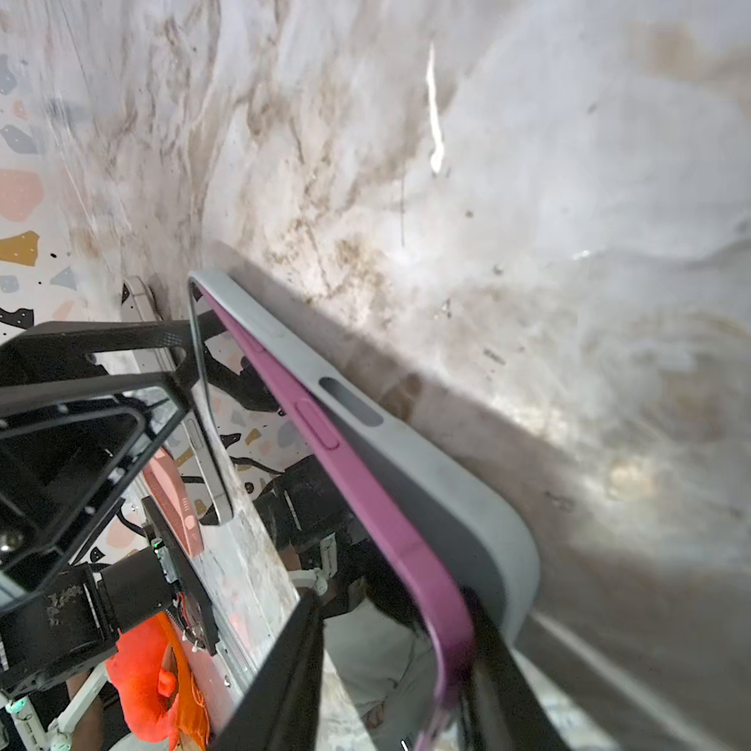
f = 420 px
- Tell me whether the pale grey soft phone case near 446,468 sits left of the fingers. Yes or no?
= No
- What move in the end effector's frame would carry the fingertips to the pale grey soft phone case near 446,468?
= 0.5 inches right, 1.3 inches up and 0.3 inches forward
